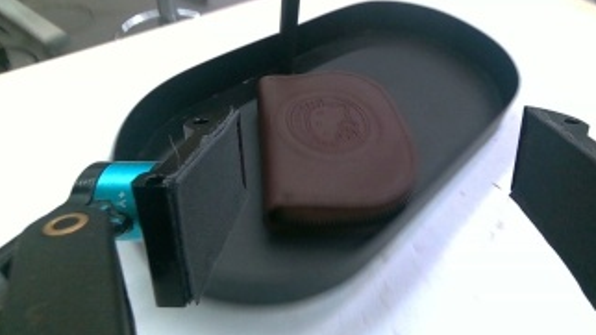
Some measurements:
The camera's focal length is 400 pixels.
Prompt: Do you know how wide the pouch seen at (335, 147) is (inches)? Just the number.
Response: 3.3

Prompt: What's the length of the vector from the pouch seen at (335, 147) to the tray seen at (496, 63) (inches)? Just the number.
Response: 7.0

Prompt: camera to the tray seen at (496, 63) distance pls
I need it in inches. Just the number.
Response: 12.8

